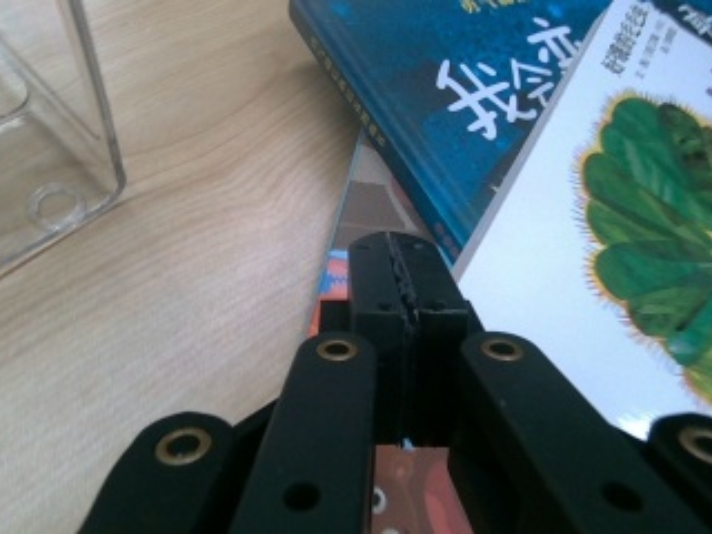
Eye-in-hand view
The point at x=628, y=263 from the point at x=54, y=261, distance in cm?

About 15.9 centimeters.

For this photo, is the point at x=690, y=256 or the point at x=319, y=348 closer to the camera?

Should be the point at x=319, y=348.

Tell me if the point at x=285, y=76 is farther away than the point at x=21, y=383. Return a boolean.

True

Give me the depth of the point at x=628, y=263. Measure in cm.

13.0 centimeters from the camera.

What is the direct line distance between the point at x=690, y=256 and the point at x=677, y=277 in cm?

Just about 1.0 centimeters.

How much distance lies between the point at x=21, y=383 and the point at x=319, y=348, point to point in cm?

About 9.4 centimeters apart.

